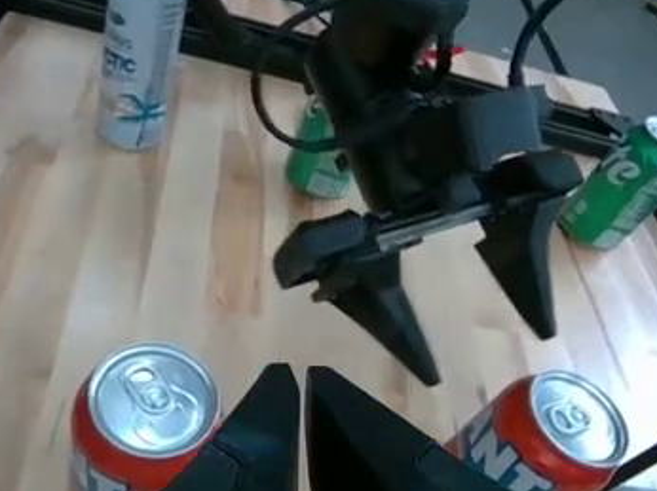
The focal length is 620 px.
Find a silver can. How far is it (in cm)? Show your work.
Position in the image: (150, 48)
Endpoints: (104, 48), (174, 55)
Span in the image = sqrt((174 - 104)**2 + (55 - 48)**2) = 70 px
True span ~ 5.3 cm
Distance = focal length * true span / span in the image = 620 * 5.3 / 70 = 46.9 cm
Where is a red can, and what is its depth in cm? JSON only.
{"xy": [544, 440], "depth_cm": 29.5}
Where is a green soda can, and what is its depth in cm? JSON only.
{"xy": [319, 173], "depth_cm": 52.8}
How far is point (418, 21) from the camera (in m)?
0.288
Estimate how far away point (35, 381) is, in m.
0.376
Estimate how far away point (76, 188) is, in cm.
48.8
